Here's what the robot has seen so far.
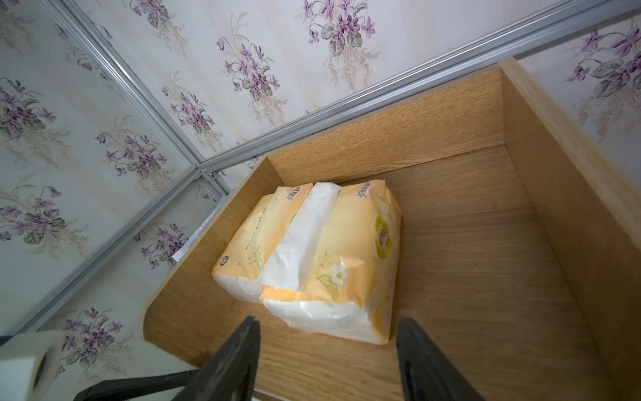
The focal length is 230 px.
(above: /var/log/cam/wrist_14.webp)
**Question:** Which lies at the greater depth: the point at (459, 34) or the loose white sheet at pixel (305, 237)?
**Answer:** The point at (459, 34)

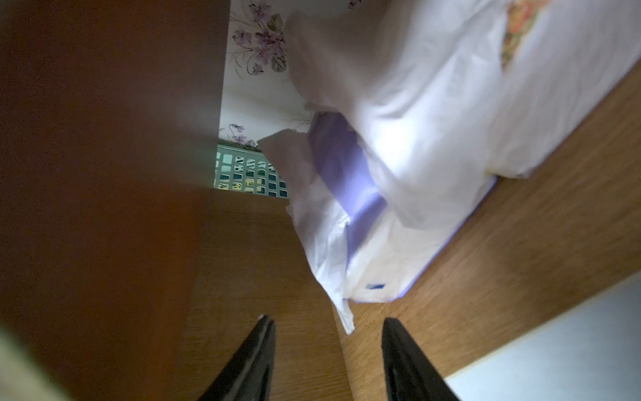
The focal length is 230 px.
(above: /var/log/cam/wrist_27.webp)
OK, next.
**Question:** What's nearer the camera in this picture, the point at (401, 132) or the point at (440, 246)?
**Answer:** The point at (401, 132)

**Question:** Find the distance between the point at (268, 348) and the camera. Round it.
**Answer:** 9 centimetres

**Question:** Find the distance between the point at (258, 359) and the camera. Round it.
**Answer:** 8 centimetres

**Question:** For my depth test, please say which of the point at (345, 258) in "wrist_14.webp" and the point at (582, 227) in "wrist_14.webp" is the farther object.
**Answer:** The point at (345, 258) in "wrist_14.webp"

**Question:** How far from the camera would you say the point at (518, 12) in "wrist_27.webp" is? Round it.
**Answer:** 7 centimetres

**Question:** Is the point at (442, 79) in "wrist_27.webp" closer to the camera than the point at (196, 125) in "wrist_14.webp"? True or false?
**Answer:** True

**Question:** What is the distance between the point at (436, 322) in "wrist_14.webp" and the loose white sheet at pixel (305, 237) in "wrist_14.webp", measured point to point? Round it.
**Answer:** 11 centimetres

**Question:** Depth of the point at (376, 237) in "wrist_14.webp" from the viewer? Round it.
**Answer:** 18 centimetres

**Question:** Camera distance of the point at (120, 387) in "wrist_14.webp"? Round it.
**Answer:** 19 centimetres

